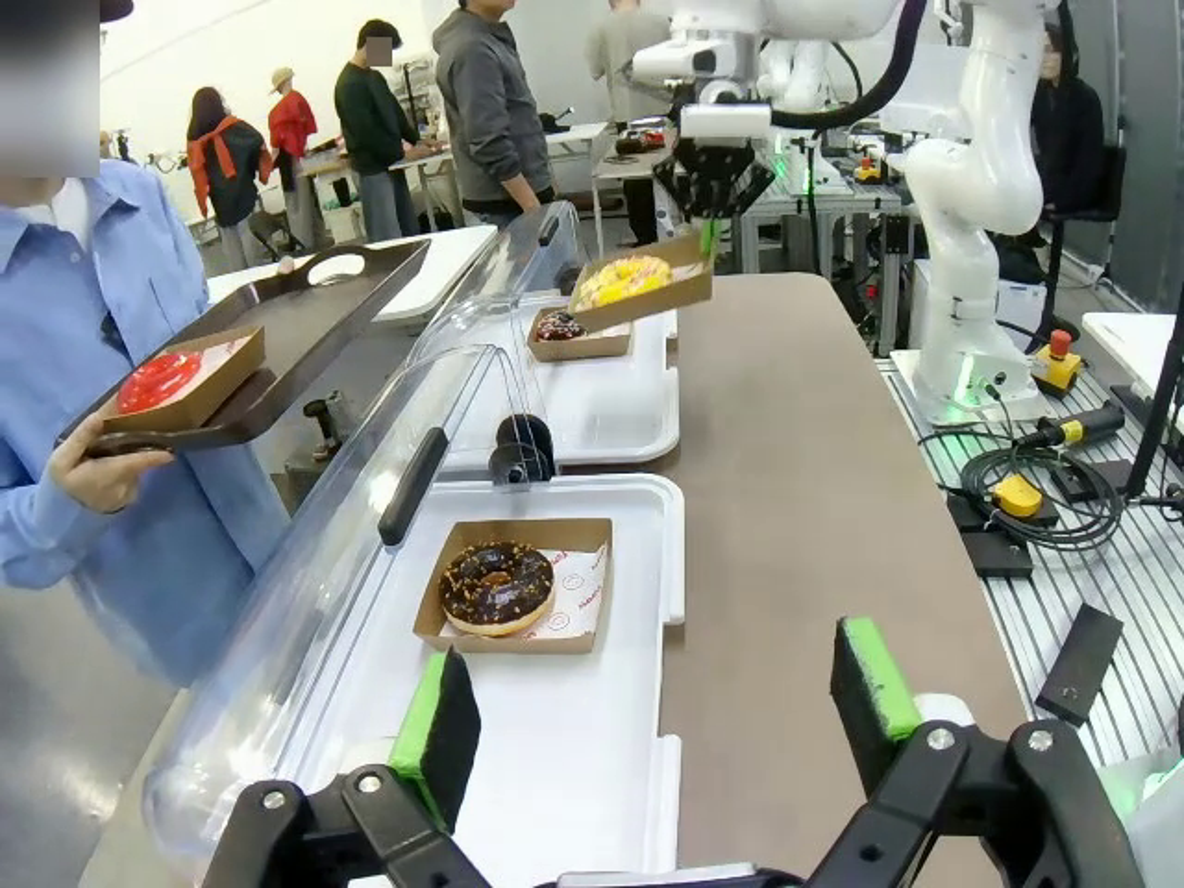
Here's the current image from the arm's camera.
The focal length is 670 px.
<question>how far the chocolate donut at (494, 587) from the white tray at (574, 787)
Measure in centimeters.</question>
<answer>Roughly 17.9 centimeters in a straight line.</answer>
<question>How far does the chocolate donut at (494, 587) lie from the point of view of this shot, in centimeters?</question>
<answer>It's 51.9 centimeters away.</answer>
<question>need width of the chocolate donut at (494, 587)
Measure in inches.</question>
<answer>Best guess: 3.6 inches.</answer>
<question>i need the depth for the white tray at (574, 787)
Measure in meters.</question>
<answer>The depth is 0.391 meters.</answer>
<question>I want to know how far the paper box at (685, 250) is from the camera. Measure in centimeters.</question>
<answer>I'd say 64.8 centimeters.</answer>
